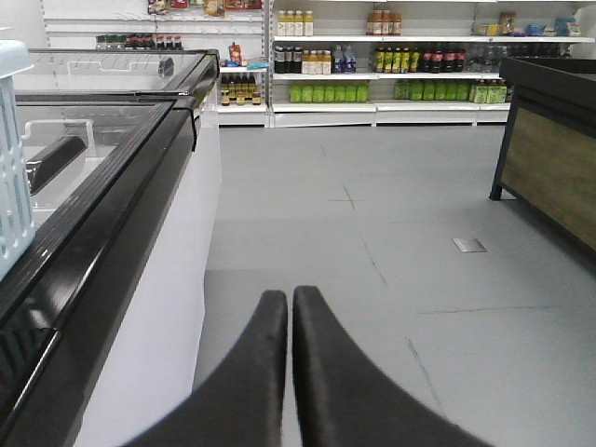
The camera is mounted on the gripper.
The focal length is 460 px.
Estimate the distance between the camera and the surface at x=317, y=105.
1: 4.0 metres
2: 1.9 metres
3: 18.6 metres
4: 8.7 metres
1

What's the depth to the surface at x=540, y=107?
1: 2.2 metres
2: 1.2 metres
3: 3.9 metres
1

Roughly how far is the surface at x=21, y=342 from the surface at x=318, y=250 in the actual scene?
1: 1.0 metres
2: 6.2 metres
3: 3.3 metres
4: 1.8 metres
4

